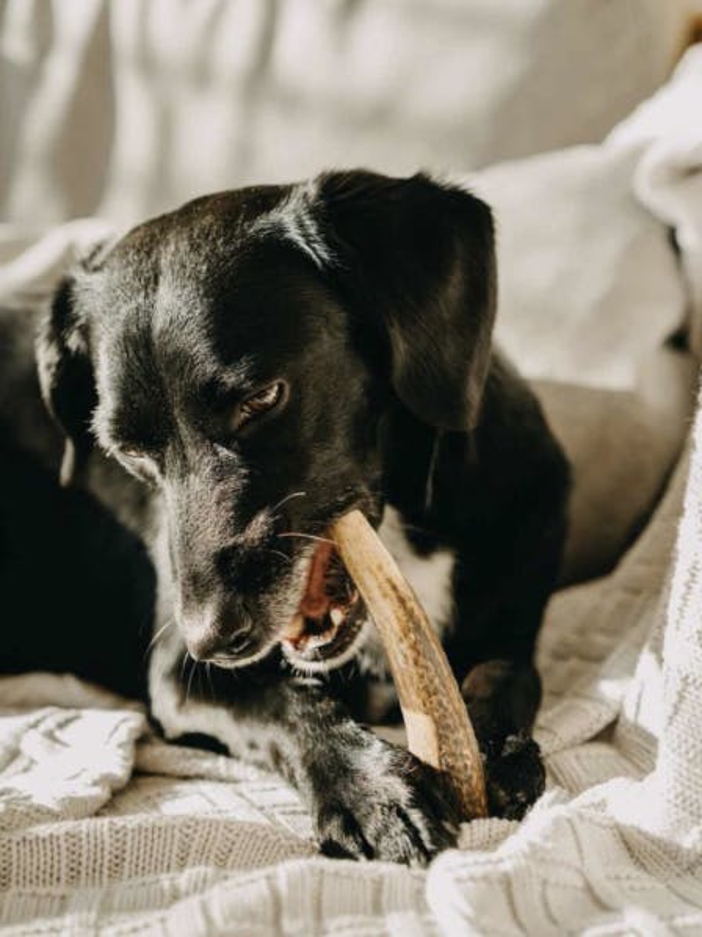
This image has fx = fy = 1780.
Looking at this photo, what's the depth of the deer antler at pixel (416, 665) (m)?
The depth is 0.760 metres.
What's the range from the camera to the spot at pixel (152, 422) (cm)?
Looks like 82.1 centimetres.
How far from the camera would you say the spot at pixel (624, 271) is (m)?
That's 1.015 metres.
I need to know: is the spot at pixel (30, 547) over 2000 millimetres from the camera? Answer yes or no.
No.
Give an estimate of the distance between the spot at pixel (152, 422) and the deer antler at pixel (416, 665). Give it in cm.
The distance is about 17.0 centimetres.
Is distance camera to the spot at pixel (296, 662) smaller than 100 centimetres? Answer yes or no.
Yes.
